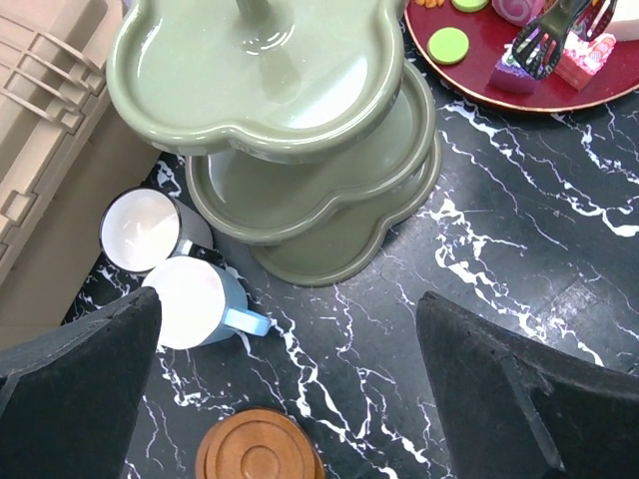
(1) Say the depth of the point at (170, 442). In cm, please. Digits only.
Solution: 46.4
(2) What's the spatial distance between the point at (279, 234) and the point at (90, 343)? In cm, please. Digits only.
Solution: 25.3
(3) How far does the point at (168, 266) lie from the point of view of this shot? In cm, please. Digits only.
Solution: 38.2
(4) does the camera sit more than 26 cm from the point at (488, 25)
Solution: yes
